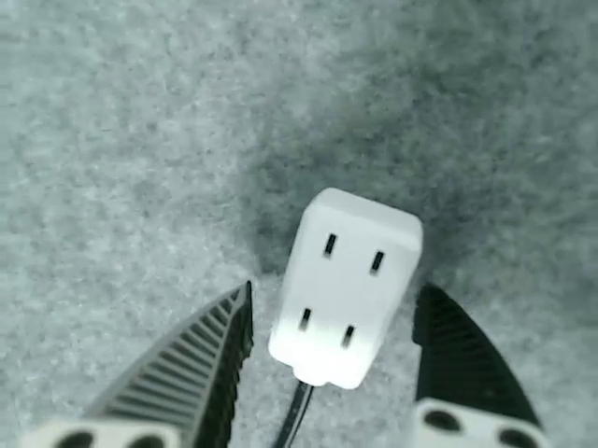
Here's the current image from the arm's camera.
closest between the spot at column 428, row 43 and the spot at column 53, row 185 = the spot at column 428, row 43
the spot at column 334, row 339 depth value = 127 mm
the outlet at column 347, row 290 camera depth = 121 mm
